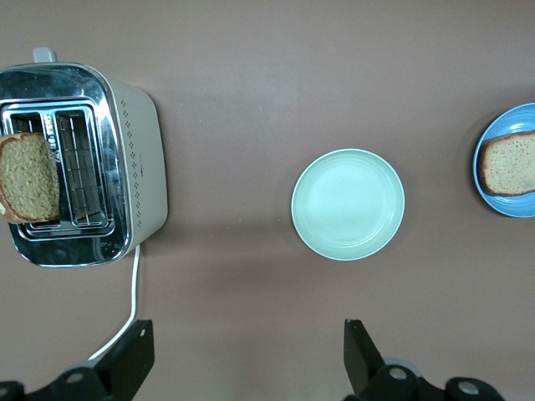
Query: Camera distance of the slice at (29, 175)?
[A] 0.79 meters
[B] 0.09 meters
[C] 0.18 meters
[D] 0.38 meters
Result: D
Query: Camera distance of the toaster at (143, 167)?
[A] 0.46 meters
[B] 3.10 meters
[C] 0.87 meters
[D] 1.64 meters
Result: A
Query: Find how much the slice at (29, 175) is above or below the end effector axis, per the wrist camera.
[A] up by 0.08 meters
[B] down by 0.08 meters
Result: A
Query: From the jaws, how far left or right is the toaster at (143, 167)?
[A] right by 0.17 meters
[B] left by 0.17 meters
Result: B
Query: Left or right of the gripper: the slice at (29, 175)?
[A] right
[B] left
Result: B
Query: Which direction along the image's vertical axis must the gripper shift to point at the toaster at (143, 167)?
[A] down
[B] up
Result: B
